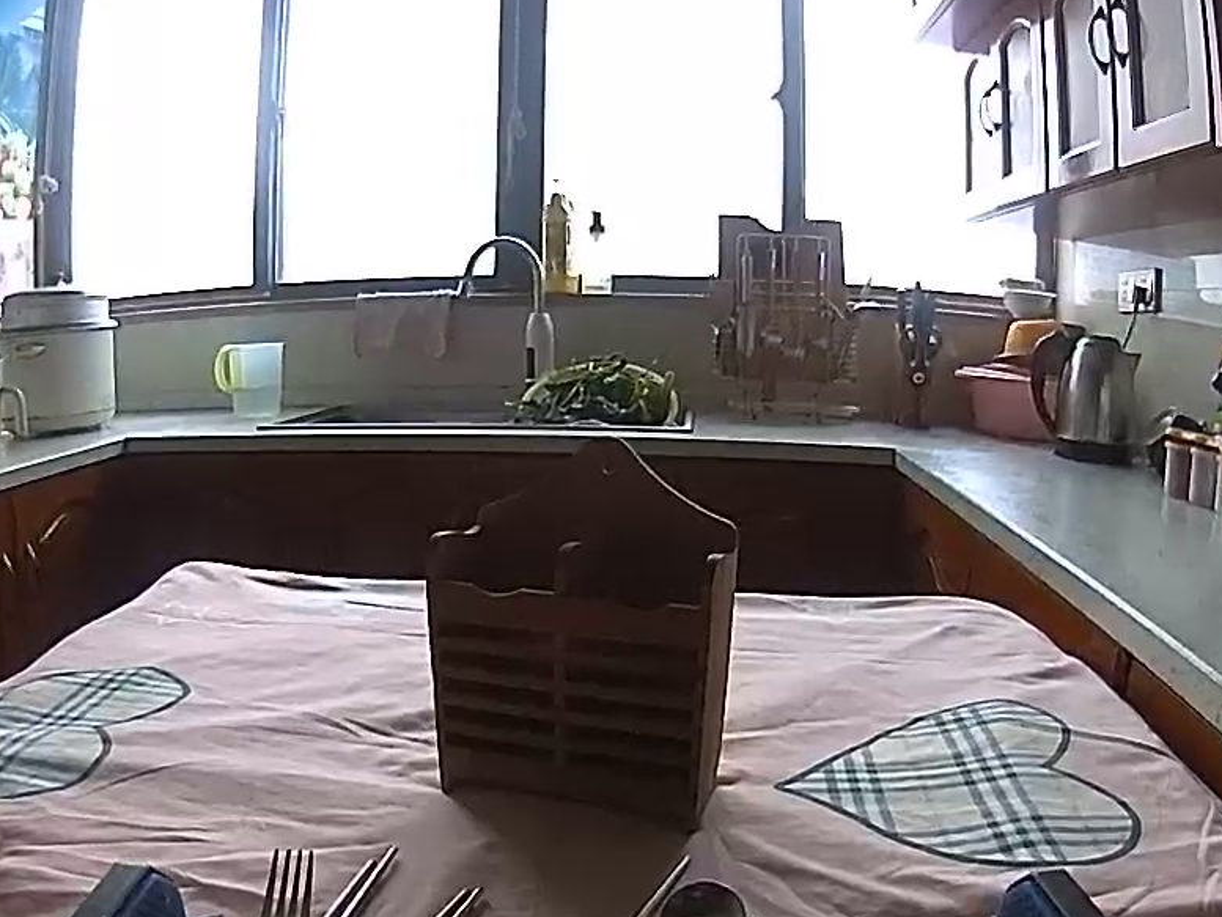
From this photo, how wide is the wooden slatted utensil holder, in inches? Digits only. 6.0
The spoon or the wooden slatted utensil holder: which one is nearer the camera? spoon
